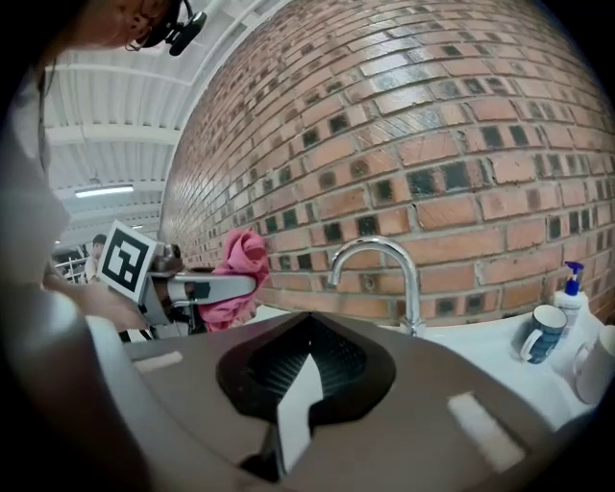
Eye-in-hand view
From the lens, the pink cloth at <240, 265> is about 16.8 cm away.
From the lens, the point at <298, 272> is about 40.8 cm away.
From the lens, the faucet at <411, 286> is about 18.8 cm away.
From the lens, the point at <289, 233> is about 40.1 cm away.
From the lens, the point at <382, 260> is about 27.7 cm away.
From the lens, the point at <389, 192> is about 24.8 cm away.
